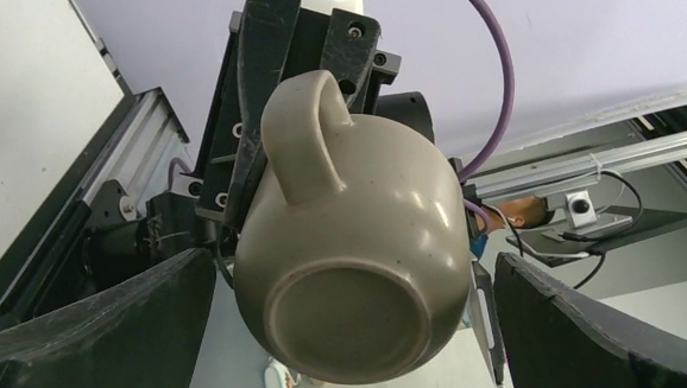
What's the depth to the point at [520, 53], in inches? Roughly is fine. Around 30 in
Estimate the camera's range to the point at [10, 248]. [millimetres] Around 421 mm
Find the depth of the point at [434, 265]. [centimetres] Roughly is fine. Around 12 cm
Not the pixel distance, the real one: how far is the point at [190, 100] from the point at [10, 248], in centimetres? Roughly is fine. Around 37 cm
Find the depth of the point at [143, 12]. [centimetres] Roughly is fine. Around 66 cm
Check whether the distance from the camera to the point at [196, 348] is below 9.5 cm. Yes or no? No
